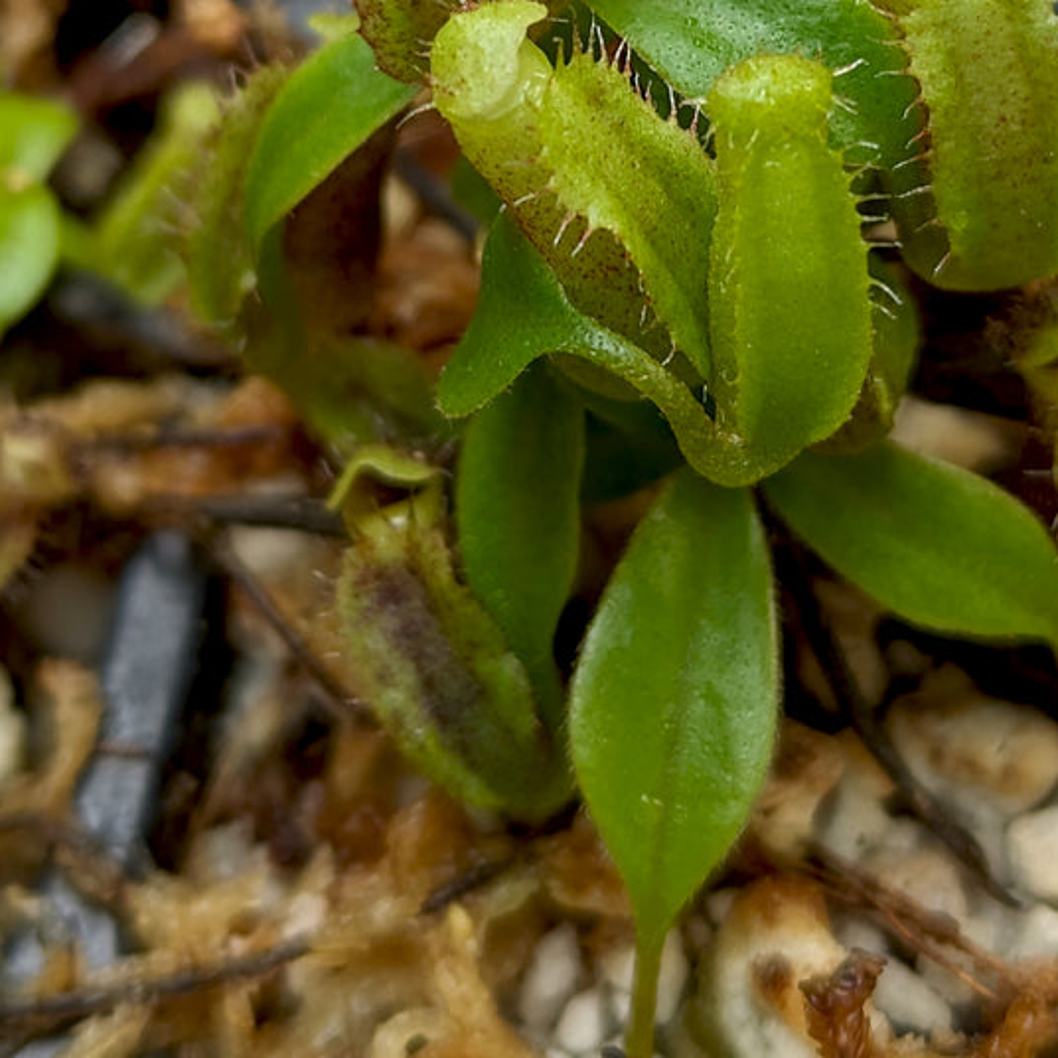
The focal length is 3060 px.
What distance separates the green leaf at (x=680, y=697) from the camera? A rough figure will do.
about 3 inches

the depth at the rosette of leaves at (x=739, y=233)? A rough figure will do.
about 3 inches

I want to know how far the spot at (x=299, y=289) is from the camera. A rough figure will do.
about 4 inches

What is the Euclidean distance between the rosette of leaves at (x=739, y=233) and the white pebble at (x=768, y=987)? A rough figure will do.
about 1 inch

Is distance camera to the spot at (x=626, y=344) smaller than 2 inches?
no

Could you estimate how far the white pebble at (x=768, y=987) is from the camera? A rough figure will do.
about 3 inches

